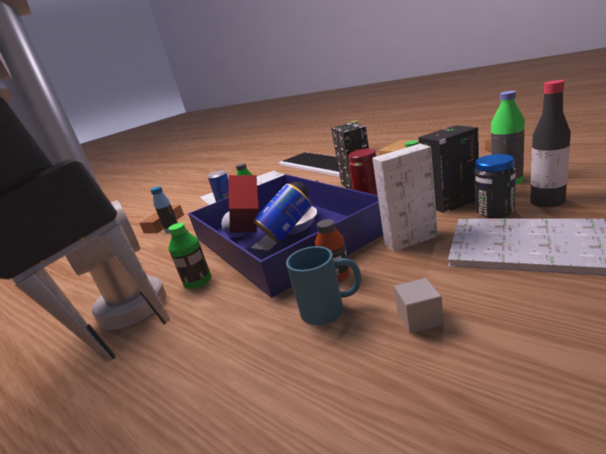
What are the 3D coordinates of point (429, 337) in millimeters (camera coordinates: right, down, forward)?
(167, 147, 494)

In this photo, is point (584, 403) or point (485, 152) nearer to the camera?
point (584, 403)

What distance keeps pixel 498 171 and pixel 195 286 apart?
624 millimetres

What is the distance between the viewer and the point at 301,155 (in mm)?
1493

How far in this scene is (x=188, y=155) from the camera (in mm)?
2148

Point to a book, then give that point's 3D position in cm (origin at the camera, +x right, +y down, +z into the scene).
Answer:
(531, 245), at (37.1, 3.0, 60.8)

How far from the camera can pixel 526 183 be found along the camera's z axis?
0.853 m

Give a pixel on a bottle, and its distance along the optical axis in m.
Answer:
[509, 132], 0.811 m

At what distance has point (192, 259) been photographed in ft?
2.381

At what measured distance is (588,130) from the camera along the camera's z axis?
1.080 metres

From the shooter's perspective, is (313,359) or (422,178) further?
(422,178)

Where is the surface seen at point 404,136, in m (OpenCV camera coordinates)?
(0.401, -0.357, 1.473)

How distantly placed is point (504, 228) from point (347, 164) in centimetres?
44.5

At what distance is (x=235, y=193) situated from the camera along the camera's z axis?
30.78 inches

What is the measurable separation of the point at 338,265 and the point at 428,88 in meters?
2.311

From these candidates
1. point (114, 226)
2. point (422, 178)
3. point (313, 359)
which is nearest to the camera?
point (114, 226)

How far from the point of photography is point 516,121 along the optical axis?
801mm

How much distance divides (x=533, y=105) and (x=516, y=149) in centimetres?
84.3

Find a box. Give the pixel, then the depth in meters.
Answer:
[406, 196], 0.673 meters

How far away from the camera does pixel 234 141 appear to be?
223.3 centimetres
